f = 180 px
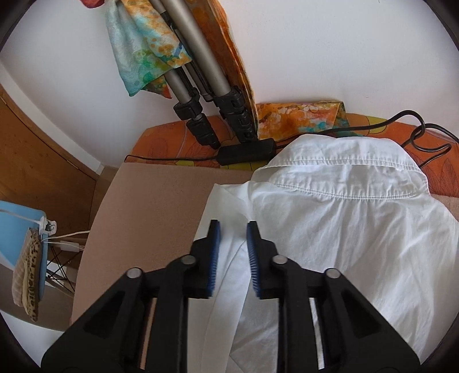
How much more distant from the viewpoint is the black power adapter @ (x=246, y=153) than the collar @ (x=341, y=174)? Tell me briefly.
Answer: Approximately 7 centimetres.
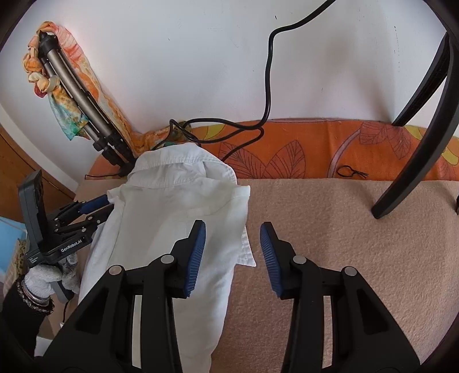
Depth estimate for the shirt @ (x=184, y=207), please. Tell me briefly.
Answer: Approximately 17 centimetres.
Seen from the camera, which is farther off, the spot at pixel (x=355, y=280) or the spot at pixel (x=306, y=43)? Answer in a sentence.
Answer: I'd go with the spot at pixel (x=306, y=43).
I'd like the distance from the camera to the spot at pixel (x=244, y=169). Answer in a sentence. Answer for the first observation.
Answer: I'd estimate 20 centimetres.
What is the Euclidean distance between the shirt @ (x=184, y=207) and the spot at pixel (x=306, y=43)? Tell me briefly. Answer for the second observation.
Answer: Roughly 20 centimetres.
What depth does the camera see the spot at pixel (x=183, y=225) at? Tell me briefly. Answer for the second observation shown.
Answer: About 15 centimetres from the camera.
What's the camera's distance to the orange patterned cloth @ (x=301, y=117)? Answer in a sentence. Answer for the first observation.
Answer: The camera is 17 centimetres from the orange patterned cloth @ (x=301, y=117).
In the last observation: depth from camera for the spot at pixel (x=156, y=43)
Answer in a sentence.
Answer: The spot at pixel (x=156, y=43) sits about 15 centimetres away.
